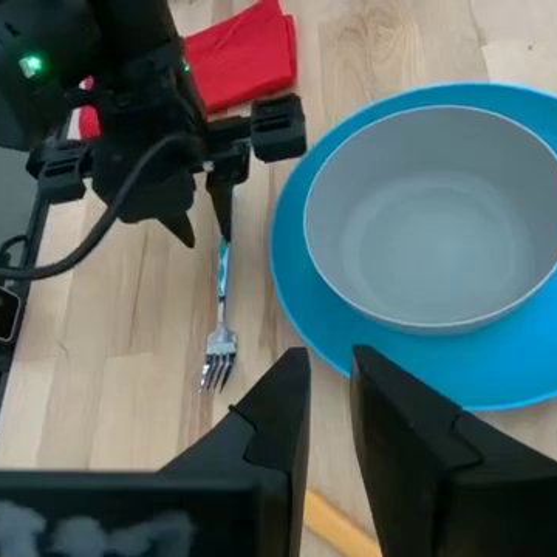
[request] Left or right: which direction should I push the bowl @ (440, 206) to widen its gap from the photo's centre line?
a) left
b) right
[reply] b
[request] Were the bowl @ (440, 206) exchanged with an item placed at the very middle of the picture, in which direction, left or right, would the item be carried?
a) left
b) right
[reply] b
